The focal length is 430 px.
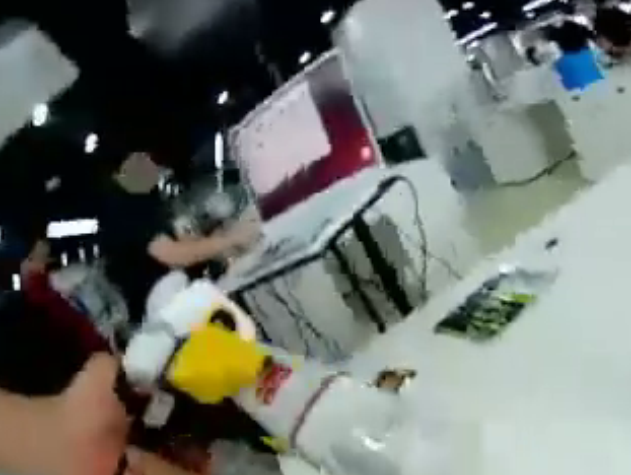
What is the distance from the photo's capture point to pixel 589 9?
403.6 centimetres

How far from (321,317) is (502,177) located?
264.7 cm

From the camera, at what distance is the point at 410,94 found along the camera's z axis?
461.6 centimetres

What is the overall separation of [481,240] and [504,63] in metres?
3.346

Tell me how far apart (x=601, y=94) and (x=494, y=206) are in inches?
57.86

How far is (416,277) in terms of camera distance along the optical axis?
223.2cm

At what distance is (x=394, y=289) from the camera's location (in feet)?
3.100

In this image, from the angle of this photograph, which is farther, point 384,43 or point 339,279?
point 384,43

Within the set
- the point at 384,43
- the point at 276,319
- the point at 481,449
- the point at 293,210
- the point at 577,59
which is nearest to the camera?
the point at 481,449

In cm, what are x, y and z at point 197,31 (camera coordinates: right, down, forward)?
(-23.1, -39.4, 72.1)

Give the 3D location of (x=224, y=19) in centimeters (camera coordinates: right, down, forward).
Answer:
(-15.8, -36.0, 62.3)

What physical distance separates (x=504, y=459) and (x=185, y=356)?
268 millimetres

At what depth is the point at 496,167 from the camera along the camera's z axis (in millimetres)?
3775

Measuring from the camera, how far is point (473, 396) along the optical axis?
37.6 cm

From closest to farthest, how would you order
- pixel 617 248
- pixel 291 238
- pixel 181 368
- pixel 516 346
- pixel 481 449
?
1. pixel 181 368
2. pixel 481 449
3. pixel 516 346
4. pixel 617 248
5. pixel 291 238

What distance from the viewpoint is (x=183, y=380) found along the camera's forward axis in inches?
6.16

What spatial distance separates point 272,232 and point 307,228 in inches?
7.73

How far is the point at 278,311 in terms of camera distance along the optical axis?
1.984 m

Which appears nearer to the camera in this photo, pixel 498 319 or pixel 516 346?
pixel 516 346

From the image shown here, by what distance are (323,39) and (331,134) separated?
5.167 metres

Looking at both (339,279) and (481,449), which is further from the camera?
(339,279)

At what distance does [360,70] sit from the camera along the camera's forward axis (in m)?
5.009

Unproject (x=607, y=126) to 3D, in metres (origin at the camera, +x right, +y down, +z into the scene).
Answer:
(1.945, -0.863, 2.372)
